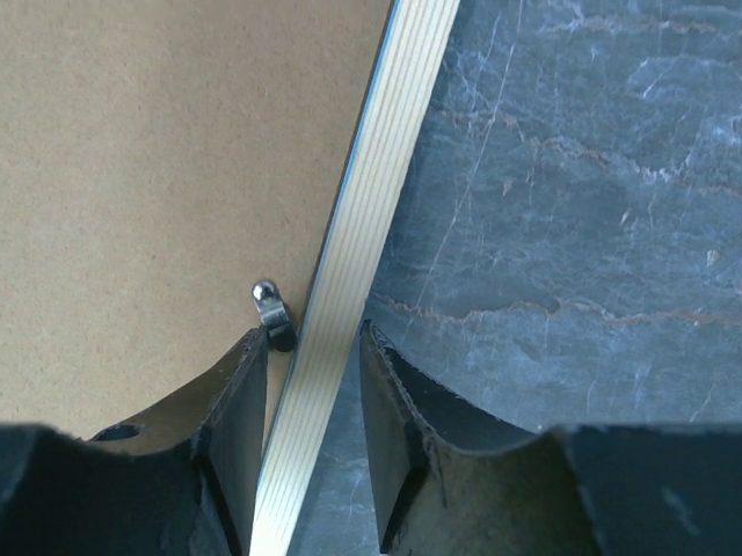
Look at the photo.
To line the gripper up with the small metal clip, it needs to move 1.2 centimeters left.
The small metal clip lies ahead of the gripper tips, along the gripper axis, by 0.7 centimeters.
